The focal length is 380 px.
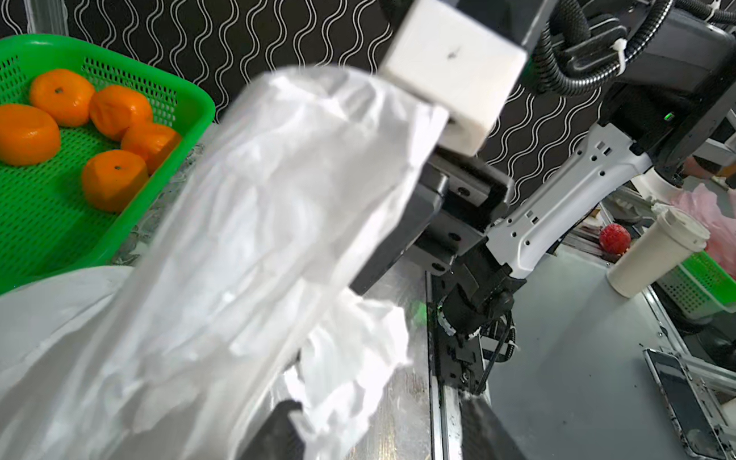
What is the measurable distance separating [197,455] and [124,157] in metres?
0.507

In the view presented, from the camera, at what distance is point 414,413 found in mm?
479

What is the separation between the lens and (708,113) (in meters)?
0.335

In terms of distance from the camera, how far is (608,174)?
0.403 metres

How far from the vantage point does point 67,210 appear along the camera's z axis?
0.488 meters

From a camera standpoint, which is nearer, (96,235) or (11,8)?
(96,235)

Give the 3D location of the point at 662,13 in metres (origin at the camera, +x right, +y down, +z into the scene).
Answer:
(0.208, -0.143, 0.249)

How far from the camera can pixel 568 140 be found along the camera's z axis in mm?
700

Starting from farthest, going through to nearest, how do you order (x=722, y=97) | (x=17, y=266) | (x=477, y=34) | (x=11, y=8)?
(x=11, y=8)
(x=17, y=266)
(x=722, y=97)
(x=477, y=34)

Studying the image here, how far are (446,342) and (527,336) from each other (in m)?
0.173

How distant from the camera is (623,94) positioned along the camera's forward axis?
0.391m

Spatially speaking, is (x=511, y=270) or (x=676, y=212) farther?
(x=676, y=212)

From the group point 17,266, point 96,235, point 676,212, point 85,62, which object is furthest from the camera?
point 676,212

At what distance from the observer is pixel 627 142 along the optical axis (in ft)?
1.275

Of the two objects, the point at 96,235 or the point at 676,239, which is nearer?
the point at 96,235

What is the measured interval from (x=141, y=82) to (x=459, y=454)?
65.0cm

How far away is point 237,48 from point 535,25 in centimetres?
69.7

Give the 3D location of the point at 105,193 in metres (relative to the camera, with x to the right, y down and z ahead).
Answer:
(-0.317, -0.043, 0.480)

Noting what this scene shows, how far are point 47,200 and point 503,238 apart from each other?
567mm

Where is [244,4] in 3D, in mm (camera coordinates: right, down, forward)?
(-203, -352, 624)

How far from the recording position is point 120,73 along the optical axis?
57.5 cm

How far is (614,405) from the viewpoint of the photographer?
593 mm

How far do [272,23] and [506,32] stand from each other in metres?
0.653
